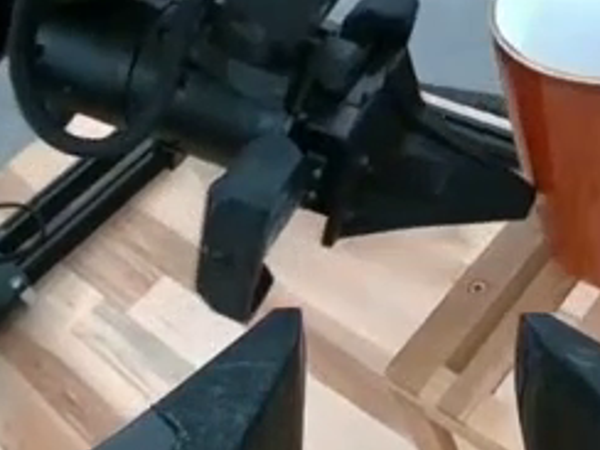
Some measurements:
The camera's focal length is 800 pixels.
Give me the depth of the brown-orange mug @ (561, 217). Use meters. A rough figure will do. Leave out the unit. 0.31
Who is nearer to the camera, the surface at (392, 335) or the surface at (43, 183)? surface at (392, 335)
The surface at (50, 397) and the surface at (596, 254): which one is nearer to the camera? surface at (596, 254)
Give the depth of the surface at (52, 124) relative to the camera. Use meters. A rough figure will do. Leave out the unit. 0.33
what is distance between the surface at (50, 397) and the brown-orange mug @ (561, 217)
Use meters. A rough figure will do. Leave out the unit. 0.45
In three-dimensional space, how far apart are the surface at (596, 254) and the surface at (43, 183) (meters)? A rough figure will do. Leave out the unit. 0.63
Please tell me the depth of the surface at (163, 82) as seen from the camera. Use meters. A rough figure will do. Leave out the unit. 0.29
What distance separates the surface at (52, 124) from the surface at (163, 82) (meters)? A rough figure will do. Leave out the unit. 0.06
